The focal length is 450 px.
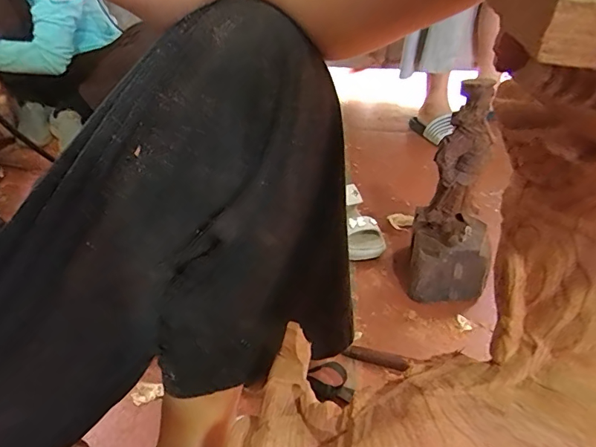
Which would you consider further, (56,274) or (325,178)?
(325,178)

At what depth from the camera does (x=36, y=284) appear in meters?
0.25

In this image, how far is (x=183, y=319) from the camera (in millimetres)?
308

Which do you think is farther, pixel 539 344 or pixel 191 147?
pixel 191 147

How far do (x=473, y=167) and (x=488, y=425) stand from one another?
576 mm

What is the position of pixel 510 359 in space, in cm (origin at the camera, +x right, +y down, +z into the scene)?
(7.8, 5.0, 16.3)

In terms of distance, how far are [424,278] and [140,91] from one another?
1.910 feet

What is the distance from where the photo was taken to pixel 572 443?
152mm

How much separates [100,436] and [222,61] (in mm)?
499

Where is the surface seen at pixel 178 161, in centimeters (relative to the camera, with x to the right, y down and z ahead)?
(-6.9, -3.6, 26.0)

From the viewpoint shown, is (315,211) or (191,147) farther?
(315,211)

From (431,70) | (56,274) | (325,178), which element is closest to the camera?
(56,274)

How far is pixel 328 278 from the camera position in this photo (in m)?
0.33

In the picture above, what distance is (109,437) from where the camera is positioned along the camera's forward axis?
21.54 inches

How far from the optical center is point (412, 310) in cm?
74.6

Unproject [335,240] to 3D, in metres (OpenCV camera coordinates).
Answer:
(0.027, 0.013, 0.326)

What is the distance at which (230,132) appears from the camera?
25.6cm

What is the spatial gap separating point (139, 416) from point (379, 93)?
1.35 meters

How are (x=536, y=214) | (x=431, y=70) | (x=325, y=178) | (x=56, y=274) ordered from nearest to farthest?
(x=536, y=214) < (x=56, y=274) < (x=325, y=178) < (x=431, y=70)

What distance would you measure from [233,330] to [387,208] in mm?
805

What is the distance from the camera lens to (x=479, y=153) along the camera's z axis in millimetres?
654

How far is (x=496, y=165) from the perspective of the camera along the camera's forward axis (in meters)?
0.99
